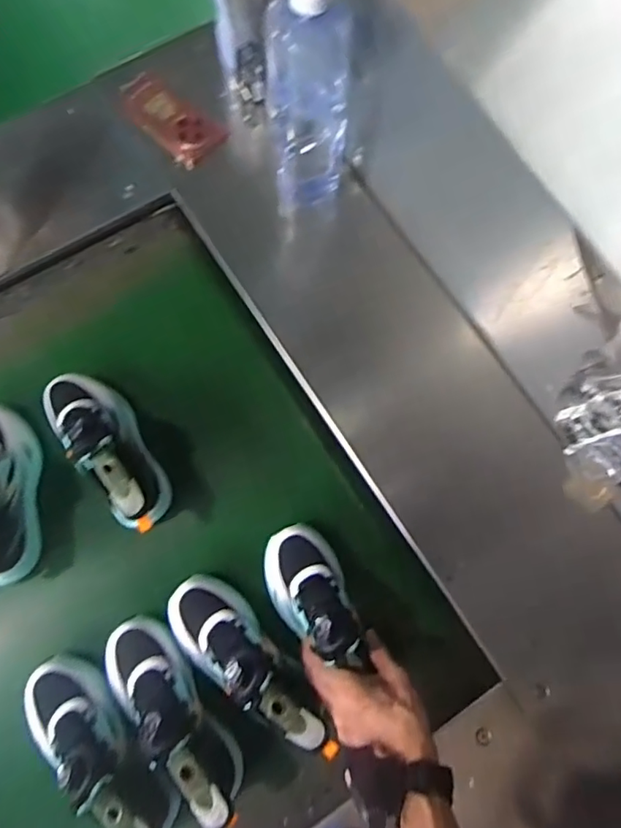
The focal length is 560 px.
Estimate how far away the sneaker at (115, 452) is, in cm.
67.9
